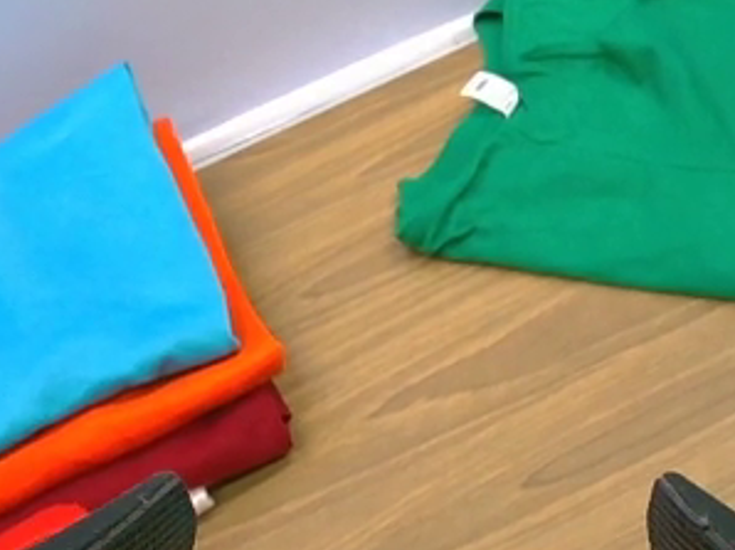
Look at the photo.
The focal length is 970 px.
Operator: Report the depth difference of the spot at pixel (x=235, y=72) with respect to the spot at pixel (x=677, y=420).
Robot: 21.6 cm
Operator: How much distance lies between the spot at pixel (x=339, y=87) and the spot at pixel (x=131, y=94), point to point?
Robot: 15.2 cm
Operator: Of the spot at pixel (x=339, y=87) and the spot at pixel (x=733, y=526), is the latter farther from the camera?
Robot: No
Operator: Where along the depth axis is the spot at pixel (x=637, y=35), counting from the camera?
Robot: 57.1 cm
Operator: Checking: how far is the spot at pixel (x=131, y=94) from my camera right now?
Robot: 54.4 cm
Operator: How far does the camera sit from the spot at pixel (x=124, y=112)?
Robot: 53.8 cm
